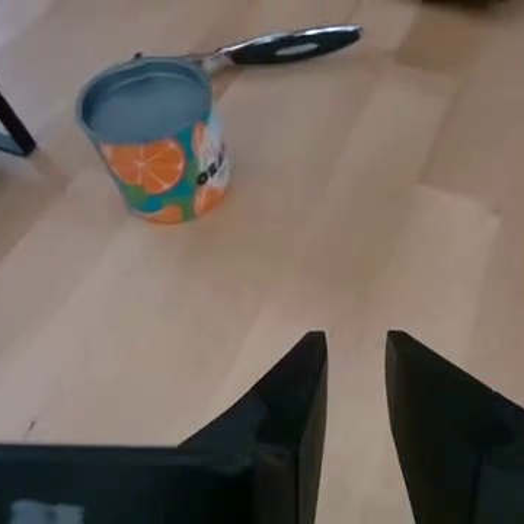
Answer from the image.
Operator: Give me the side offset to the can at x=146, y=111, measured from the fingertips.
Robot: 3.6 inches to the left
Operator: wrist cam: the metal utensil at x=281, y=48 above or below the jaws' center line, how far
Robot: 3.4 inches up
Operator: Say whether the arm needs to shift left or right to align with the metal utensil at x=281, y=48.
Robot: left
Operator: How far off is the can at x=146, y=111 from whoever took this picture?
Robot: 9.1 inches
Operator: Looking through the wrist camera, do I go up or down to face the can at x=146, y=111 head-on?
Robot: up
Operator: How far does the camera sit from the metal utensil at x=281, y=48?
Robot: 12.4 inches
